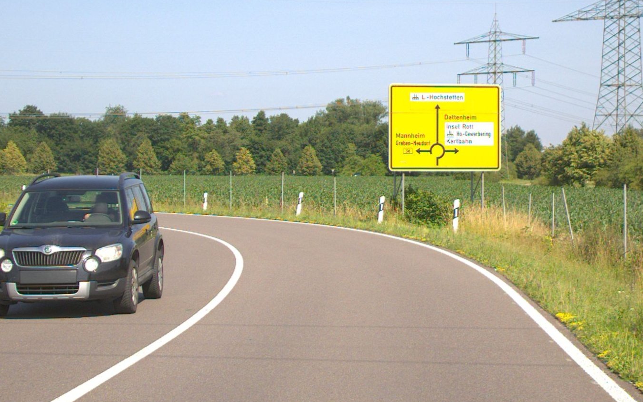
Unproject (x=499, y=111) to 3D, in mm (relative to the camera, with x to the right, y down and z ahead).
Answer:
(5435, -2717, 49972)

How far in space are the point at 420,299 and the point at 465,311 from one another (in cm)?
182

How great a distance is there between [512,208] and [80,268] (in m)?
24.9

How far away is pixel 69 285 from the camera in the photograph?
19.5m

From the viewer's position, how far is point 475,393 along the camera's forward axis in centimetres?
1163

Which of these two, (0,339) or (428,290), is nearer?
(0,339)

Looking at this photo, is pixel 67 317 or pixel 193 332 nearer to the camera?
pixel 193 332

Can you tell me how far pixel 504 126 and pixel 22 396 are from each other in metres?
39.4

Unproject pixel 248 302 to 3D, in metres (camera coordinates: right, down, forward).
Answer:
(-0.92, 1.26, 20.46)

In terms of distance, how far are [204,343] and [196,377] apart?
267 cm

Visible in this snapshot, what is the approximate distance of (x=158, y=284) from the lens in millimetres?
20277

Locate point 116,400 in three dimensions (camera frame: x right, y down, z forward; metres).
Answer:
(-1.43, 1.38, 11.40)

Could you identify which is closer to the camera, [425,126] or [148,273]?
[148,273]

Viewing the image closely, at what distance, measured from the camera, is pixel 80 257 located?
19.5m

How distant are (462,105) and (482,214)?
6.40 meters

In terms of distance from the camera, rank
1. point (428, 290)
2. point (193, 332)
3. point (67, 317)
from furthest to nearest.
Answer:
point (428, 290)
point (67, 317)
point (193, 332)

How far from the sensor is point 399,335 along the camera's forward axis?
52.5 ft

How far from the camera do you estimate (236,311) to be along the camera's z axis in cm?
1916

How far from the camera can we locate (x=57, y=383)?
12516mm

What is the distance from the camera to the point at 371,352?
14554 millimetres

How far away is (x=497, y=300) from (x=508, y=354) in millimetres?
5960

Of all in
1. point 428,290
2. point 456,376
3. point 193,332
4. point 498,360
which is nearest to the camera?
point 456,376

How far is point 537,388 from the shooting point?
11953mm
